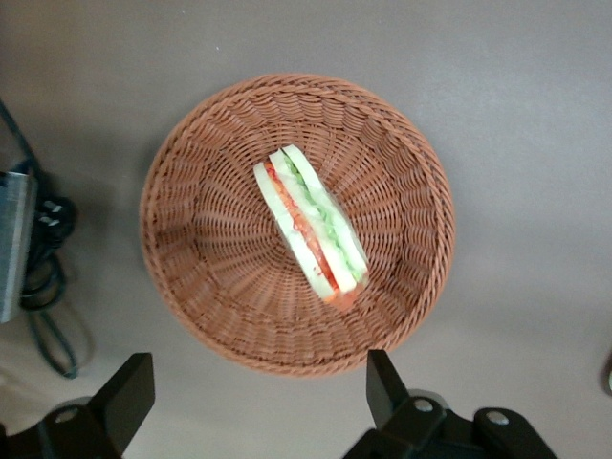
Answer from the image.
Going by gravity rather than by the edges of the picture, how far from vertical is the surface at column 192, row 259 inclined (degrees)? Approximately 30°
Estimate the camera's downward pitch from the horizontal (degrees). Approximately 74°
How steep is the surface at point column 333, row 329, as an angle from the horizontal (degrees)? Approximately 56°
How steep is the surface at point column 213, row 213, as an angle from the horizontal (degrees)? Approximately 6°
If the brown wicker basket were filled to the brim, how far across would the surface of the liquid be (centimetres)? Approximately 27.3 cm
